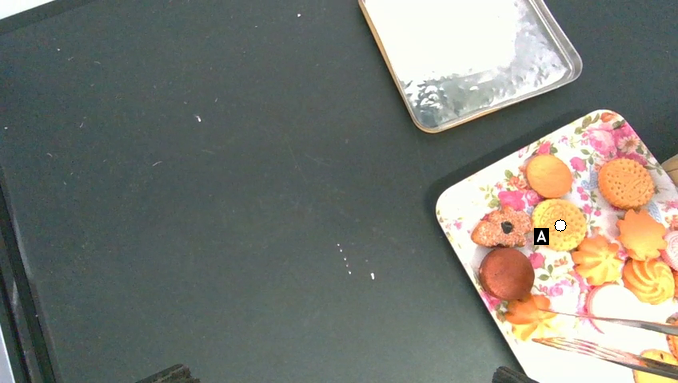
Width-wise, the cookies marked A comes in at 1.9 in.
